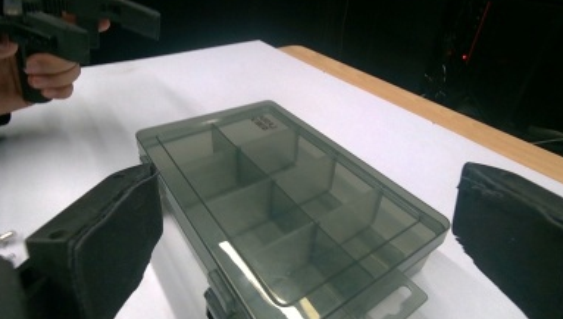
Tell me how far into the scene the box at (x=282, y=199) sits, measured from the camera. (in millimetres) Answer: About 222 mm
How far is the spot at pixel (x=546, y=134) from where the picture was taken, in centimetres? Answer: About 166.8 cm
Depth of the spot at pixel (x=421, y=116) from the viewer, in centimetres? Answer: About 40.4 cm
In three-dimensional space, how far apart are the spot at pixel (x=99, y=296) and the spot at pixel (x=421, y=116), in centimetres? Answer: About 41.0 cm
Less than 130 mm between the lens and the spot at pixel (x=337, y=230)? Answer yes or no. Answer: No
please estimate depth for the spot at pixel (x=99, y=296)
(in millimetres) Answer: About 61 mm
